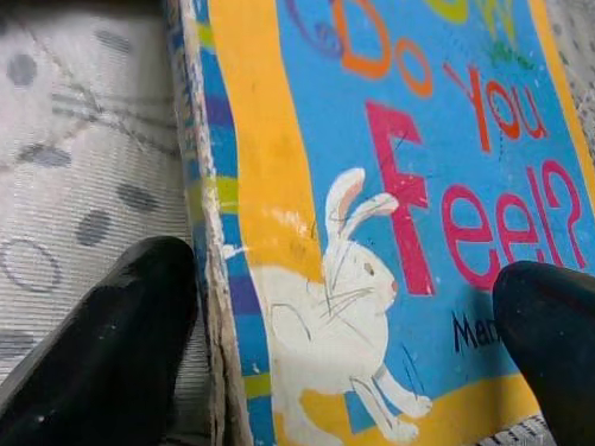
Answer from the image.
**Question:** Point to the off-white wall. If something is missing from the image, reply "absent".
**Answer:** absent

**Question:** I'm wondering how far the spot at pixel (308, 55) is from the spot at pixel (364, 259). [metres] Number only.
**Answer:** 0.046

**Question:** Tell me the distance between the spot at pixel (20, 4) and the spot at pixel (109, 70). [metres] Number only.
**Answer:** 0.021

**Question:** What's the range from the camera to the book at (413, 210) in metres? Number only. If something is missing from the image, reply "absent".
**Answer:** 0.110

